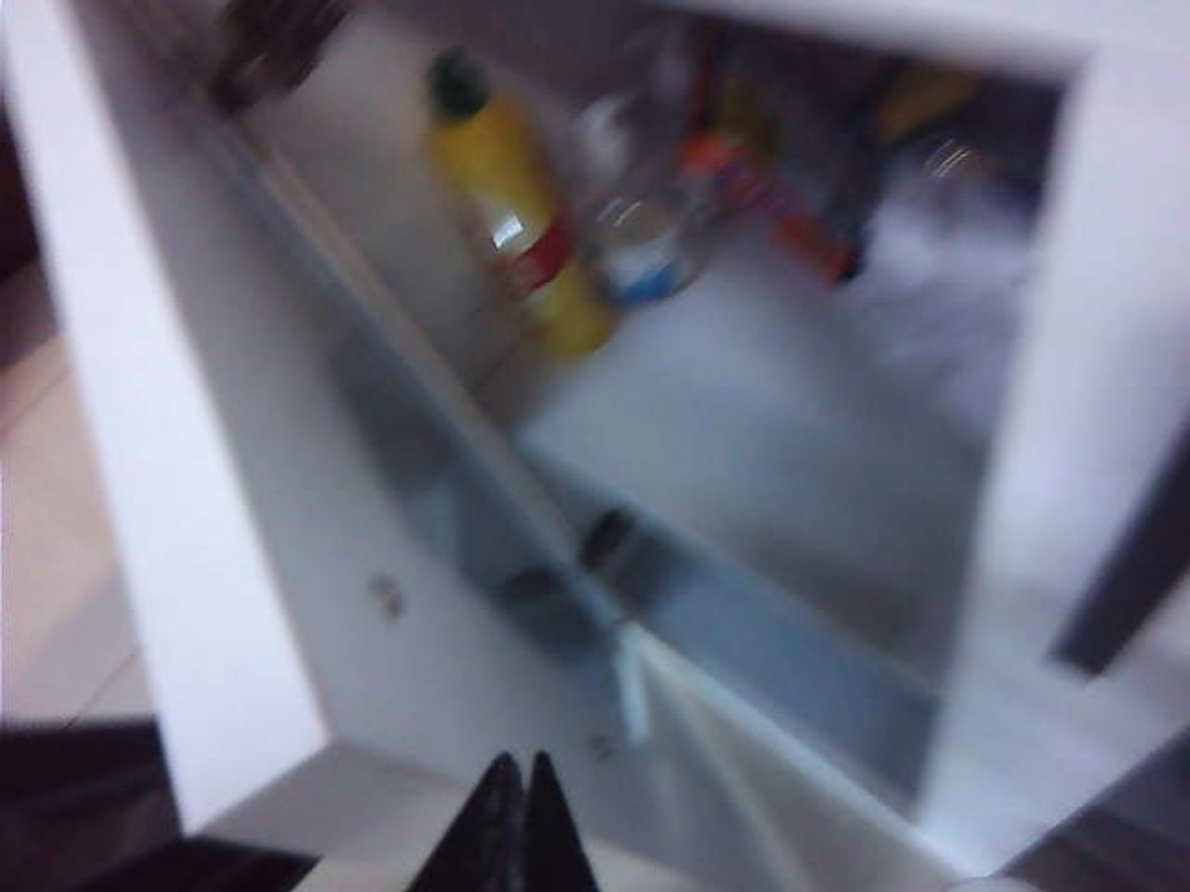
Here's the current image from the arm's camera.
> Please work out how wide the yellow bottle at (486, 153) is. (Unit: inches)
About 2.2 in across.
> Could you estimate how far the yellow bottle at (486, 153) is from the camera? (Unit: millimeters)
469 mm.
